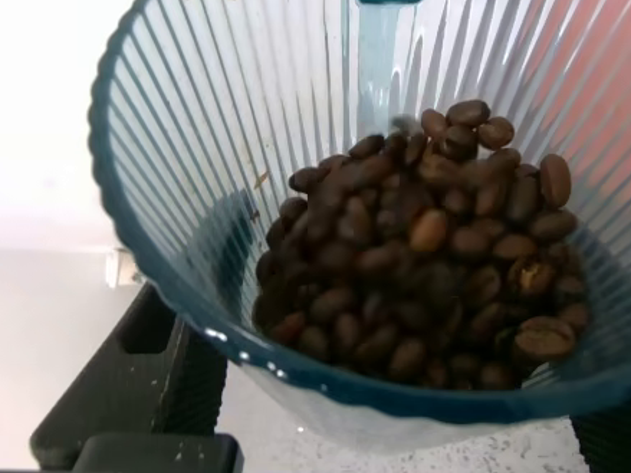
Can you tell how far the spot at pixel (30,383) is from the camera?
40.8 inches.
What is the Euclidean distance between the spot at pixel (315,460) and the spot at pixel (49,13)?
16.4 inches.
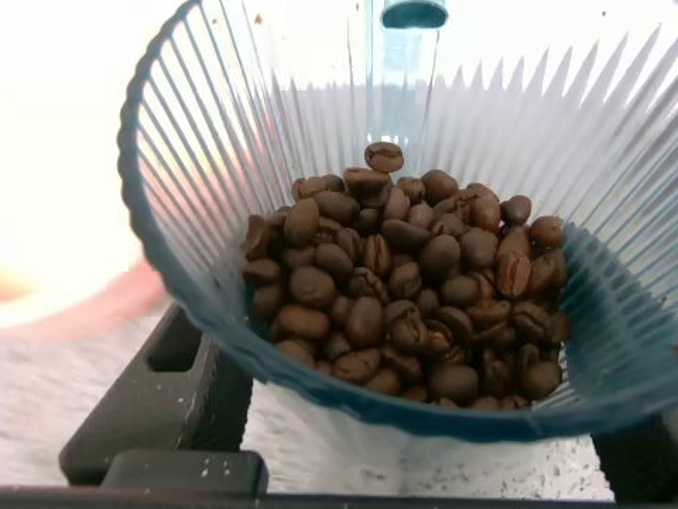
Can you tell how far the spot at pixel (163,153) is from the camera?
3.3 inches.
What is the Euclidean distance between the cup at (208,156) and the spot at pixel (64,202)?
8.4 inches.
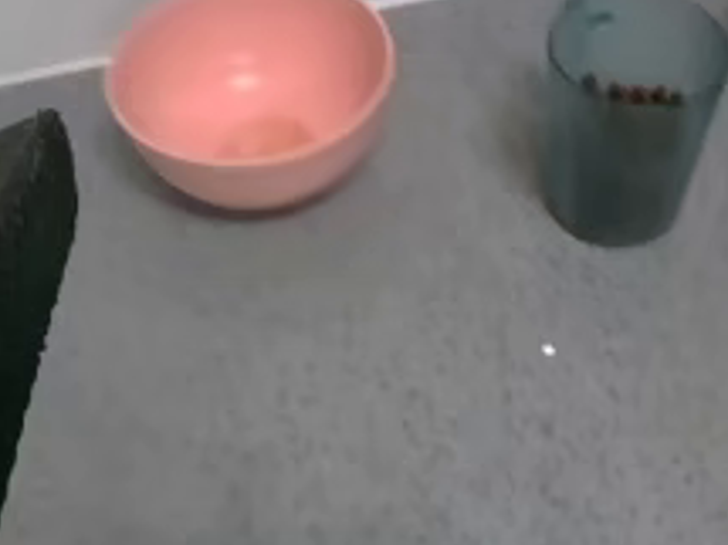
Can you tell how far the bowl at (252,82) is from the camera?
24.5 inches.
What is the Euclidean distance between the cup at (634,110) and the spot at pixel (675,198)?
3.1 inches.
